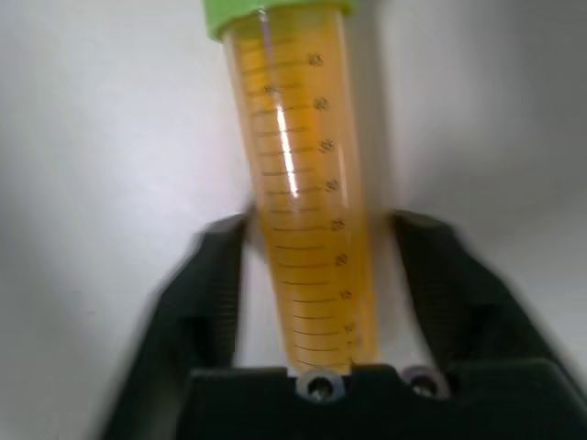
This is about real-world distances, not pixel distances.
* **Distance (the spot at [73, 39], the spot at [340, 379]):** 11 cm.
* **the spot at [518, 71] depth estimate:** 10 cm.
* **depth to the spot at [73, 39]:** 10 cm.
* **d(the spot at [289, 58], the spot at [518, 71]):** 6 cm.
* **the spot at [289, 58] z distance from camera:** 8 cm.
